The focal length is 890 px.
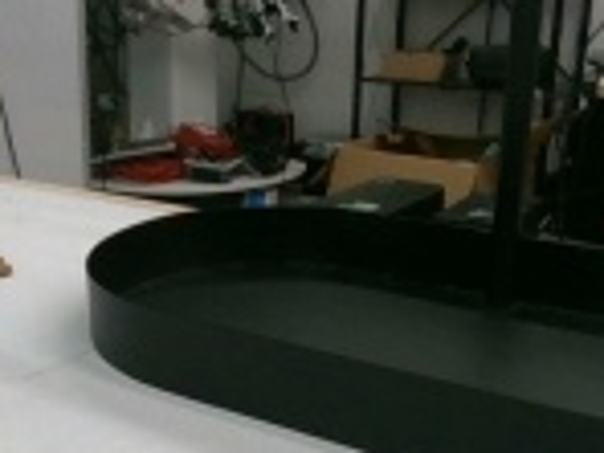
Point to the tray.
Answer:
(446, 369)

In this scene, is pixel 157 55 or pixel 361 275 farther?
pixel 157 55

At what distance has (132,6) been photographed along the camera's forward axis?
3.150 metres

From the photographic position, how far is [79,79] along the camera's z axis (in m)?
2.724

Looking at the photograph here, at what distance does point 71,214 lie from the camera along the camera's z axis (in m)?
0.544

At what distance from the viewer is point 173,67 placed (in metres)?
3.289

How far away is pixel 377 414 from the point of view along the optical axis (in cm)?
26.1

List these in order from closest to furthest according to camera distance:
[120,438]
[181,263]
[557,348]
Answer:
1. [120,438]
2. [557,348]
3. [181,263]

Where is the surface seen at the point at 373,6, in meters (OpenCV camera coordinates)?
(0.256, -0.815, 3.425)

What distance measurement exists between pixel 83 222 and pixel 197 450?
0.287 meters

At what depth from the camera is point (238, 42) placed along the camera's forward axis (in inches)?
141.89

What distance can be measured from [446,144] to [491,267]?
266.6 centimetres

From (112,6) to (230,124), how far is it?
701 millimetres

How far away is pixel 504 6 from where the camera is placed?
3209 mm

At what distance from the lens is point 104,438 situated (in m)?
0.269

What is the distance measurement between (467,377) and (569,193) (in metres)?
2.372

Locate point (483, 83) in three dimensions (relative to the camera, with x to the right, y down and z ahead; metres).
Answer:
(0.600, -0.473, 3.090)

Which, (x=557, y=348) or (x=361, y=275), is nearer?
(x=557, y=348)
